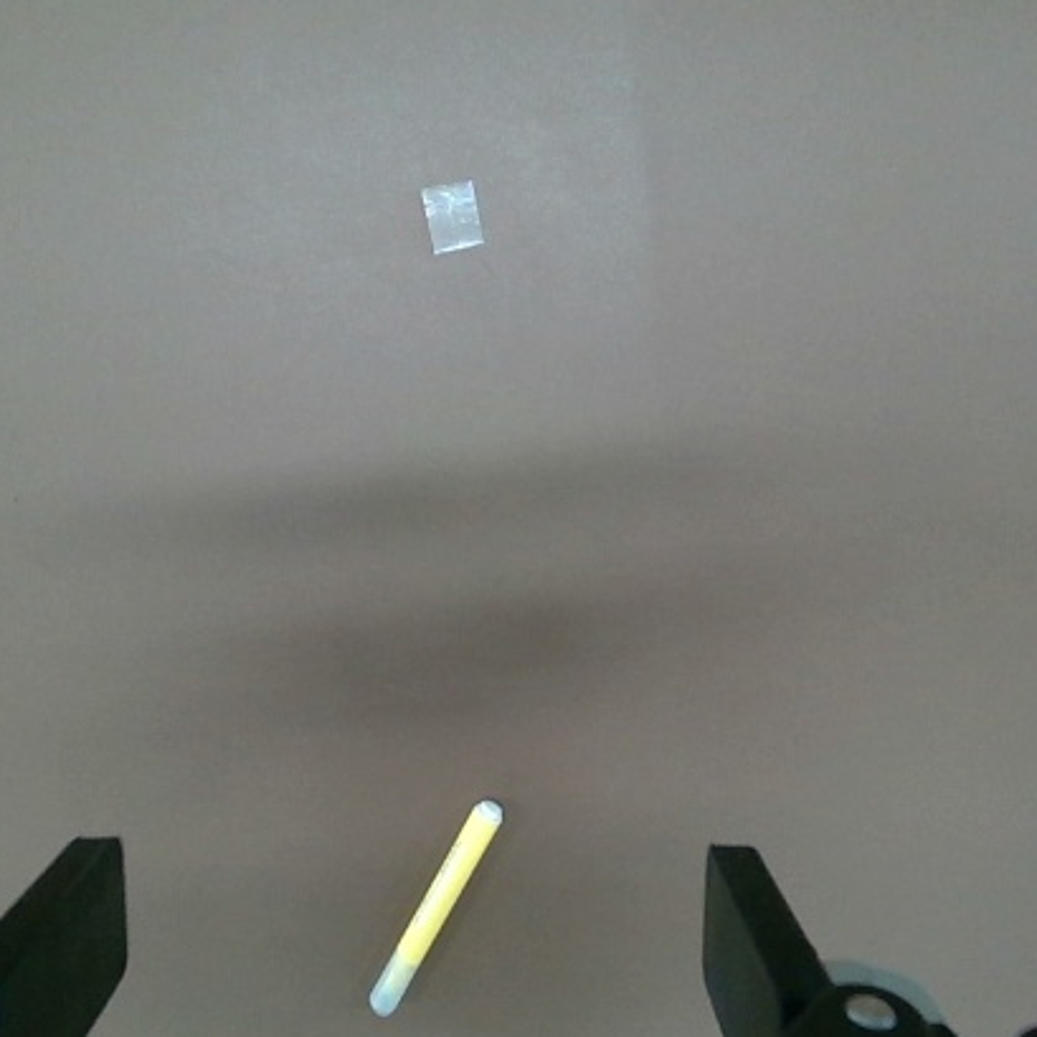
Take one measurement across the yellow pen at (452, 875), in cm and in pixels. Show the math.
Actual size ≈ 13.4 cm
Edges: (375, 1013), (495, 801)
Size in the image = sqrt((495 - 375)^2 + (1013 - 801)^2) = 244 px
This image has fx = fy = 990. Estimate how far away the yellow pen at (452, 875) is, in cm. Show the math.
Depth = focal length * actual size / size in the image = 990 * 13.4 / 244 = 54.4 cm
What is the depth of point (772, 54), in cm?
44.8
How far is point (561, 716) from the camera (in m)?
0.509
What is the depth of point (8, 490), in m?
0.480
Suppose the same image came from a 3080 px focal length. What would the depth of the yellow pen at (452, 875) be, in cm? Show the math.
Depth = focal length * actual size / size in the image = 3080 * 13.4 / 244 = 169.1 cm
